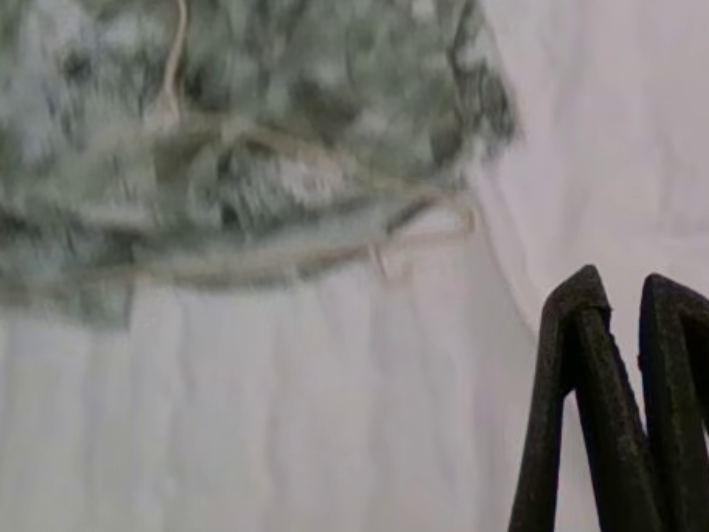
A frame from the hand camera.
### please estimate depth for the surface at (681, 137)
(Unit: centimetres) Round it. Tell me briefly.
The surface at (681, 137) sits 64 cm from the camera.

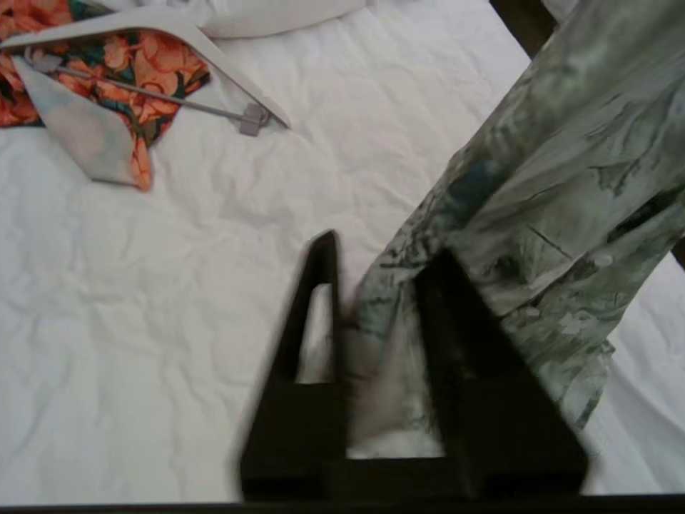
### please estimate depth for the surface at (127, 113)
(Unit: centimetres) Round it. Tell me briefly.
The surface at (127, 113) sits 67 cm from the camera.

